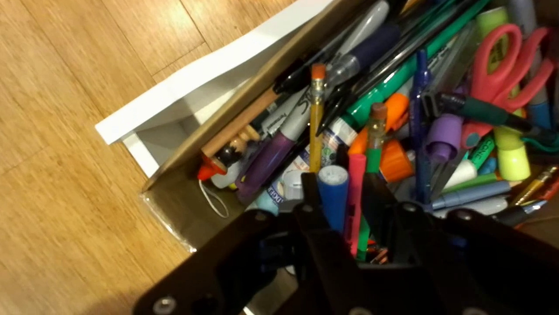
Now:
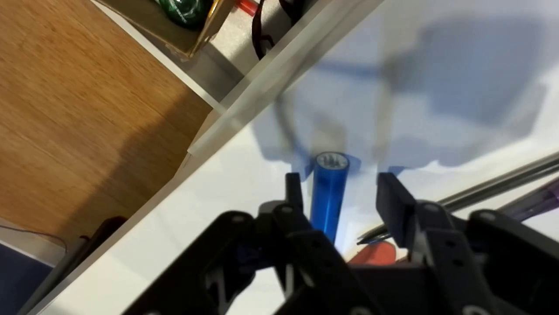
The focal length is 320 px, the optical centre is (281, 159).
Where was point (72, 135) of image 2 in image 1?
[20, 287]
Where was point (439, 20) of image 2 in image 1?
out of view
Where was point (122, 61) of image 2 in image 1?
[130, 214]
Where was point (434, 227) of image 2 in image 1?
on the gripper
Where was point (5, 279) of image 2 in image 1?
out of view
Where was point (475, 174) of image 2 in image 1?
out of view
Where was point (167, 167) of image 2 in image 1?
out of view
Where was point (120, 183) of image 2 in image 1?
out of view
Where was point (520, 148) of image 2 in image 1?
out of view
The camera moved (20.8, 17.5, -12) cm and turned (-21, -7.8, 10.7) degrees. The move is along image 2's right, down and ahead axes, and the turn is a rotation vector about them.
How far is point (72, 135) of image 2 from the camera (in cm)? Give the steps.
In image 1: (20, 287)
Lens distortion: small
With the camera's turn undone = (20, 287) rotated by (21, 7.8, -10.7) degrees = (117, 193)
Parallax in y = 193 - 135 = 58 px
Pixels from centre = 193 - 159 = 34 px
Depth = (focal length × move down - pixels from centre × move ahead) / parallax = (320 × 17.5 - 34 × (-12)) / 58 = (5600 - (-408)) / 58 = 6008 / 58 = 103.6 cm
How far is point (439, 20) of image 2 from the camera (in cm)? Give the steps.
In image 1: out of view, so can't triangulate
Estimated depth ≈ 13.9 cm
